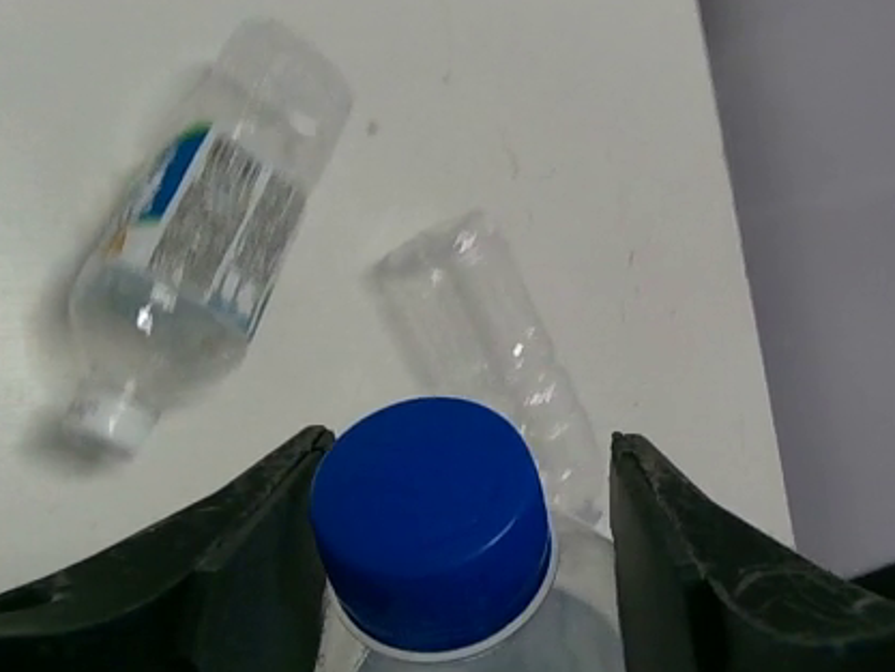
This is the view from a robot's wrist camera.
- How much jaw opening does the labelled bottle near (x=170, y=293) require?
- Looks like 6.3 cm.
- Tell me the distance between the camera and the labelled bottle near (x=170, y=293).
- Its depth is about 31.3 cm.
